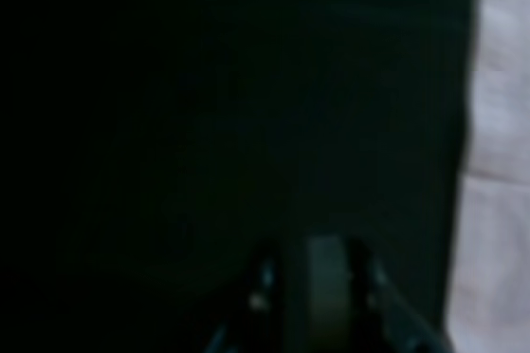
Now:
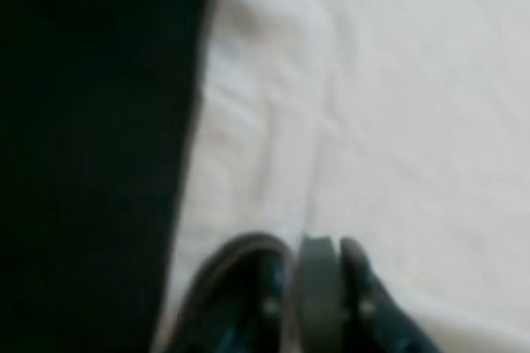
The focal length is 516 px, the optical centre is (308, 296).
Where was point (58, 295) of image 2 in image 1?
[401, 10]
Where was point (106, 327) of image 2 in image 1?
[433, 35]
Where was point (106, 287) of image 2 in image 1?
[432, 7]
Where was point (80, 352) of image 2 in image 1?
[416, 49]
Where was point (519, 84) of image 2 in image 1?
out of view
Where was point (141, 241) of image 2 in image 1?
out of view
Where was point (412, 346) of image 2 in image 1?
on the gripper
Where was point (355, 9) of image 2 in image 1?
out of view
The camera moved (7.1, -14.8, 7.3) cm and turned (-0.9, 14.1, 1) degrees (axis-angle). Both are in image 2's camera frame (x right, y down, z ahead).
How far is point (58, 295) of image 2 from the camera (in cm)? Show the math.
In image 1: (401, 10)
Lens distortion: small
With the camera's turn undone = (401, 10) rotated by (0.9, -14.1, -1) degrees = (268, 2)
Disparity in y = 2 − 295 = -293 px
Pixels from centre = 2 − 296 = -294 px
Depth = (focal length × move down − pixels from centre × move ahead) ÷ disparity = (516 × (-14.8) − (-294) × 7.3) ÷ (-293) = (-7636.8 − (-2146.2)) ÷ (-293) = -5490.6 ÷ (-293) = 18.7 cm
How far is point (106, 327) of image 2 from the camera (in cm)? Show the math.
In image 1: (433, 35)
Lens distortion: small
With the camera's turn undone = (433, 35) rotated by (0.9, -14.1, -1) degrees = (300, 31)
Disparity in y = 31 − 327 = -296 px
Pixels from centre = 31 − 296 = -265 px
Depth = (focal length × move down − pixels from centre × move ahead) ÷ disparity = (516 × (-14.8) − (-265) × 7.3) ÷ (-296) = (-7636.8 − (-1934.5)) ÷ (-296) = -5702.3 ÷ (-296) = 19.3 cm
